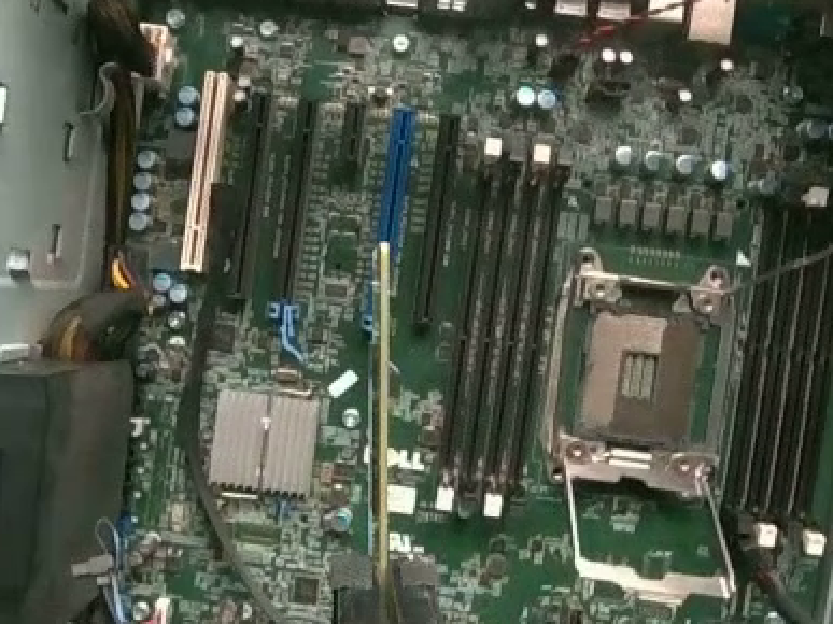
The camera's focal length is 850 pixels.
To swap the places of the empty metal processor socket and the silver heatsink, which way in the image must the silver heatsink move, right or left? Answer in JSON. -> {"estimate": "right"}
Where would you grab the empty metal processor socket, its right or left side, to pull it in toward the middle of the image? Answer in JSON. -> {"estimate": "left"}
Sorting the image centre and the silver heatsink by x descending, which comes first, the object or the centre? Answer in JSON. -> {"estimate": "the centre"}
